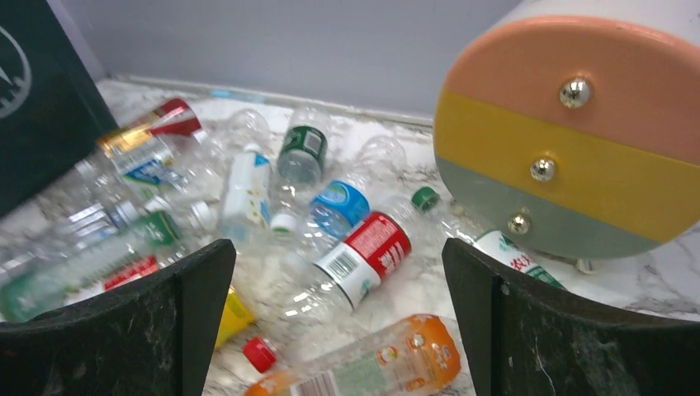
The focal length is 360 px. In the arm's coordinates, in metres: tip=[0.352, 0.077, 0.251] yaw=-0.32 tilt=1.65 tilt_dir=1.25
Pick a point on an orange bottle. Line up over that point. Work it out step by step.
Orange bottle: pixel (380, 363)
Where the gripper would land: (364, 383)
Gap right in the picture ≈ 0.013 m
Gap up in the picture ≈ 0.015 m
Picture right, in the arm's axes = (cos(yaw), sin(yaw)) = (cos(-0.32), sin(-0.32)) = (0.949, -0.315)
Picture up, in the arm's axes = (-sin(yaw), cos(yaw)) = (0.315, 0.949)
Move = gap right × picture right + gap up × picture up = 0.013 × (0.949, -0.315) + 0.015 × (0.315, 0.949) = (0.017, 0.010) m
Goal = tip + move = (0.352, 0.077) + (0.017, 0.010) = (0.369, 0.087) m
Length of the move = √(0.017² + 0.010²) = 0.01972 m
Already lined up (within 0.02 m)? 0.01972 < 0.02, so yes
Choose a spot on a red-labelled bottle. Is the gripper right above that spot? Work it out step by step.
Red-labelled bottle: pixel (363, 256)
Where the gripper would land: (364, 383)
Gap right in the picture ≈ 0.003 m
Gap up in the picture ≈ 0.118 m
Picture right, in the arm's axes = (cos(yaw), sin(yaw)) = (cos(-0.32), sin(-0.32)) = (0.949, -0.315)
Picture up, in the arm's axes = (-sin(yaw), cos(yaw)) = (0.315, 0.949)
Move = gap right × picture right + gap up × picture up = 0.003 × (0.949, -0.315) + 0.118 × (0.315, 0.949) = (0.040, 0.111) m
Goal = tip + move = (0.352, 0.077) + (0.040, 0.111) = (0.392, 0.188) m
Length of the move = √(0.040² + 0.111²) = 0.118 m
Lined up (within 0.02 m)? 0.118 ≥ 0.02, so no
